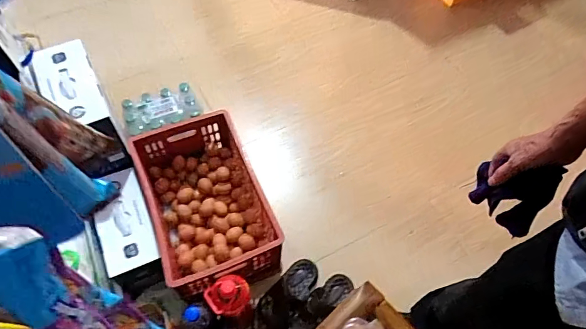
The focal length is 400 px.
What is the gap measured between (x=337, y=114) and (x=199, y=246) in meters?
0.64

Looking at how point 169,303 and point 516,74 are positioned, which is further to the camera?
point 516,74

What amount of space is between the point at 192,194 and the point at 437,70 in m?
0.99

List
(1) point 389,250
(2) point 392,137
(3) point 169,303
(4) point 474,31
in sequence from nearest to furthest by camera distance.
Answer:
1. (3) point 169,303
2. (1) point 389,250
3. (2) point 392,137
4. (4) point 474,31

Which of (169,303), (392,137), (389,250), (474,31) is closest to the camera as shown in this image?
(169,303)

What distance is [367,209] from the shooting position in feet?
4.22

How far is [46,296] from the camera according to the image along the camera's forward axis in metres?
0.22

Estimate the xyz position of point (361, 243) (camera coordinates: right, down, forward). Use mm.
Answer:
(208, 241, 1223)

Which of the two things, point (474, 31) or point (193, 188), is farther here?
point (474, 31)

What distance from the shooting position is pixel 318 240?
4.011ft

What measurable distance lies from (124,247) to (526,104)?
4.733 feet

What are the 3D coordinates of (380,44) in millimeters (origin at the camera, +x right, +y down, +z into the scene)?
(325, -445, 1495)

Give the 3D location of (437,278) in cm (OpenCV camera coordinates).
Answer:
(41.3, 32.7, 115.0)

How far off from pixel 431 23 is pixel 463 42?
0.14m

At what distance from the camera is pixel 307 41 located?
1.45 m

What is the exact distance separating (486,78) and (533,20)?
0.31m

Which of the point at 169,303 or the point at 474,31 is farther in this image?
the point at 474,31

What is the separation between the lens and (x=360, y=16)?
4.927 feet

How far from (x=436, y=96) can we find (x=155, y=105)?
970 millimetres

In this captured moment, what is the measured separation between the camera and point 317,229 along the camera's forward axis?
1.25 metres

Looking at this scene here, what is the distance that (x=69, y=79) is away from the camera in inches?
37.41

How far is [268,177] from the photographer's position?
129.3cm

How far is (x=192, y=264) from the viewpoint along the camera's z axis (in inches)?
42.90
